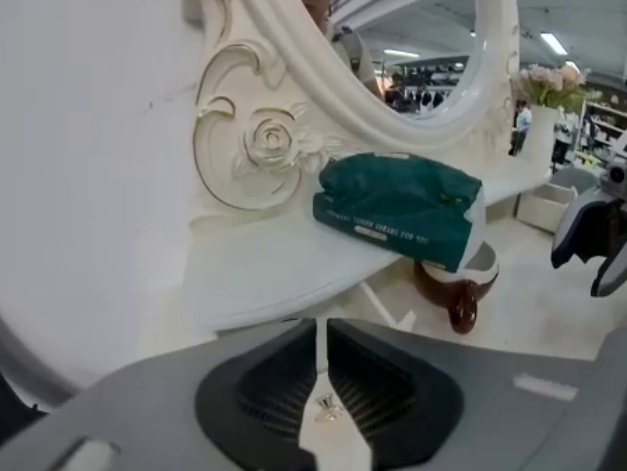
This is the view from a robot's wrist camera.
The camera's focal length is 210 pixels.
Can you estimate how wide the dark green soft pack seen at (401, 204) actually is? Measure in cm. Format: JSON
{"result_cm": 8.5}

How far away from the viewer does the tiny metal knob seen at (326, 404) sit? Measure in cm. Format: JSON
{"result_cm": 12.7}

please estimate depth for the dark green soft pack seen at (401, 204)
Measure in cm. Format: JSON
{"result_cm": 16.9}

